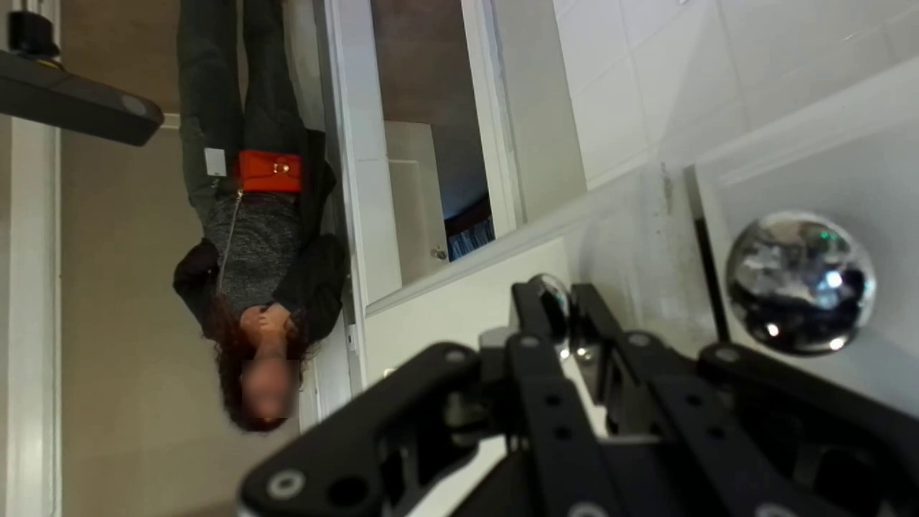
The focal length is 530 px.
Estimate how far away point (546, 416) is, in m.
0.093
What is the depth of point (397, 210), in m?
3.216
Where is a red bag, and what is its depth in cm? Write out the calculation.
Location: (269, 171)
Opposite edges: (239, 170), (302, 171)
Apparent size = √((302 − 239)² + (171 − 170)²) = 63 px
Physical size ≈ 18.5 cm
Depth = focal length × physical size ÷ apparent size = 530 × 18.5 ÷ 63 = 155.6 cm
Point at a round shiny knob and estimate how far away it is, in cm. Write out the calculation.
Location: (799, 277)
Opposite edges: (800, 212), (800, 354)
Apparent size = 354 − 212 = 142 px
Physical size ≈ 3.3 cm
Depth = focal length × physical size ÷ apparent size = 530 × 3.3 ÷ 142 = 12.3 cm
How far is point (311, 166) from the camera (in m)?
1.701
